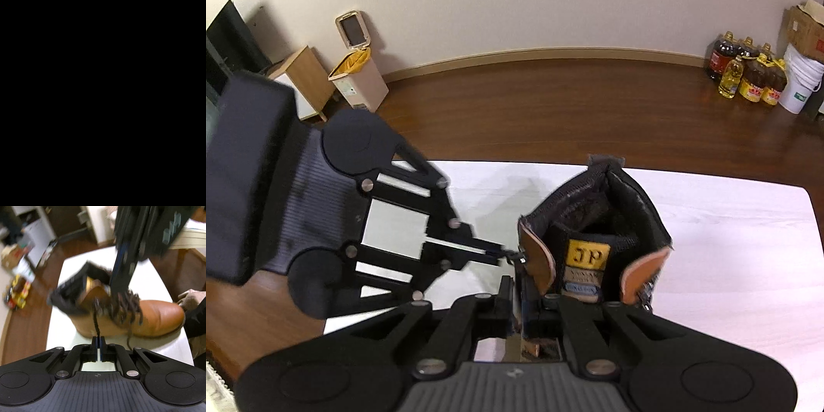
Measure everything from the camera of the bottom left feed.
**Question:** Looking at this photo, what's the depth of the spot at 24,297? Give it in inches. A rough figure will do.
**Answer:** About 61 inches from the camera.

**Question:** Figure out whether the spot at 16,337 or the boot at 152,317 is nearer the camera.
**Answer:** That would be the boot at 152,317.

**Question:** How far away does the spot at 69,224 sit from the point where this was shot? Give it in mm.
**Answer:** That's 2676 millimeters.

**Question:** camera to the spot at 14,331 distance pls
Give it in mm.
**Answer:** Somewhere near 1287 millimeters.

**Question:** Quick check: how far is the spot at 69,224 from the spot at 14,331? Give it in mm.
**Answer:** Roughly 3096 millimeters.

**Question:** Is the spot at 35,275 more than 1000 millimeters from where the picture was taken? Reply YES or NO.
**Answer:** YES

